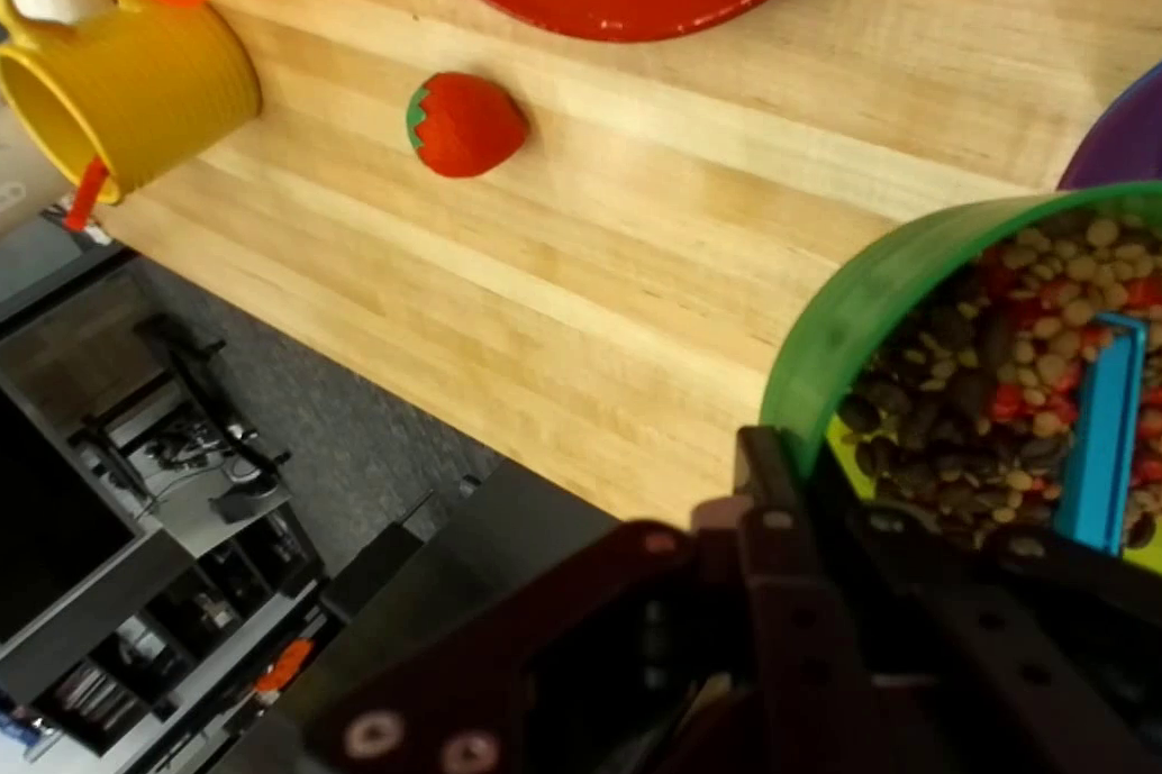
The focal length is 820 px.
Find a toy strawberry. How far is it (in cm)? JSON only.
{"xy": [469, 125], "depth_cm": 35.0}
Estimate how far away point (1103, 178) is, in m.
0.204
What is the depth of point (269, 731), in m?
2.331
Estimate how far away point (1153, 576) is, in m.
0.113
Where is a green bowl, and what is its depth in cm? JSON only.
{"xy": [873, 299], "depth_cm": 15.2}
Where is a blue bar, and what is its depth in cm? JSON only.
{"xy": [1104, 439], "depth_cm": 17.0}
